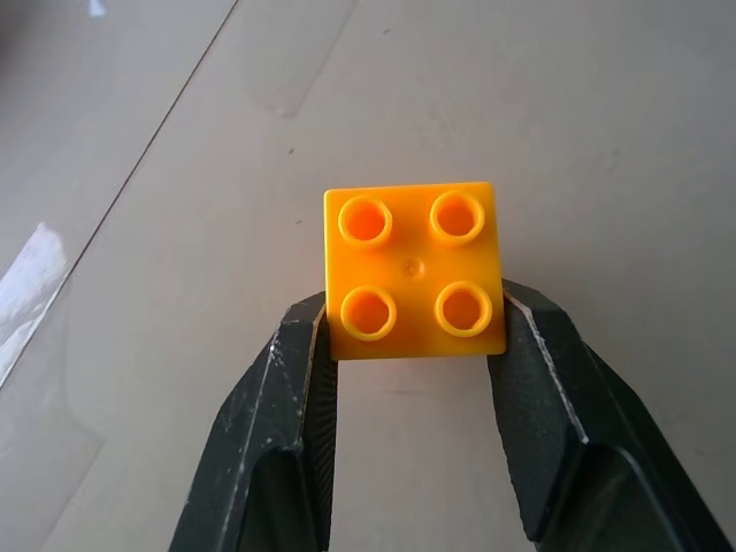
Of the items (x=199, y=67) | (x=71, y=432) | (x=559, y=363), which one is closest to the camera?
(x=559, y=363)

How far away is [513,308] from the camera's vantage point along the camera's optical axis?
8.2 centimetres

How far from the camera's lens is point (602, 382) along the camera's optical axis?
63 millimetres

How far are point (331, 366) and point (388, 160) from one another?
0.078 metres

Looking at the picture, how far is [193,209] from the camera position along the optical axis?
0.483 feet

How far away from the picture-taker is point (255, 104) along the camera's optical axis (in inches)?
6.03

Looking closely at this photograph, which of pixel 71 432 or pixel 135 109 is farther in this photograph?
pixel 135 109

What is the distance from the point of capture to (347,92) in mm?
149

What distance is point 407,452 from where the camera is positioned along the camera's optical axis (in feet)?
0.274

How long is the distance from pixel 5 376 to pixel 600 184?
193 mm

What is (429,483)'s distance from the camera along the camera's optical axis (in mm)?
79

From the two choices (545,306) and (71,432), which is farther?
(71,432)

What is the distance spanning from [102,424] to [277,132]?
106mm

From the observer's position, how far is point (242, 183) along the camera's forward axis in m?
0.147

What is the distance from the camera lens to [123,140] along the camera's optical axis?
15.8 cm

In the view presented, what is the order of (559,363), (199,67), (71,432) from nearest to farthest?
1. (559,363)
2. (71,432)
3. (199,67)

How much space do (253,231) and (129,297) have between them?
0.149 feet

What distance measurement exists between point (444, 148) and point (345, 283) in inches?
2.81

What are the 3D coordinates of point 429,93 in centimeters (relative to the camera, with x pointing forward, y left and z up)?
(14.4, -1.9, 5.9)

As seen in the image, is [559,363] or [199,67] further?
[199,67]

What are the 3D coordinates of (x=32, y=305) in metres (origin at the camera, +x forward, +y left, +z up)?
(0.149, 0.112, -0.009)

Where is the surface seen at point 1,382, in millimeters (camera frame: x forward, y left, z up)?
(144, 118, -34)

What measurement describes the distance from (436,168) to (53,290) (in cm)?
13.1
